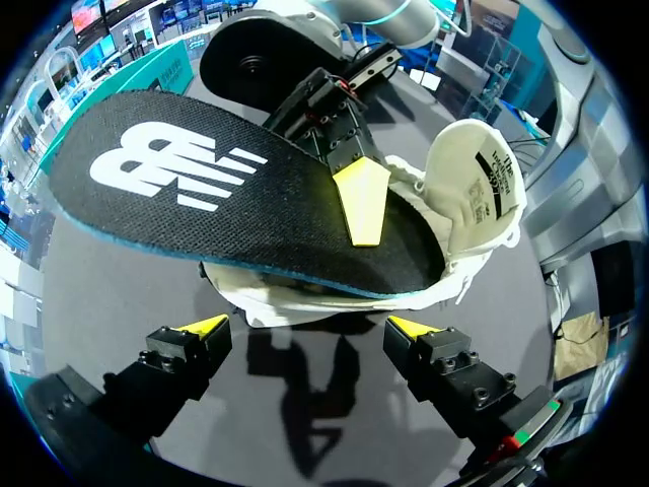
- camera distance the spot at (471,329) minus the spot at (294,171) (cm): 10
- camera distance the spot at (253,70) minus the insole near (204,203) (cm): 4
- camera distance the spot at (297,120) minus the spot at (186,338) (cm): 6
- camera distance the spot at (195,282) minus the spot at (302,224) (cm): 11
- dist the spot at (186,338) to the insole near (204,203) (cm): 5
- the spot at (294,171) ↔ the spot at (302,224) distance (cm): 2
- the spot at (253,70) → the spot at (471,329) length (cm): 30
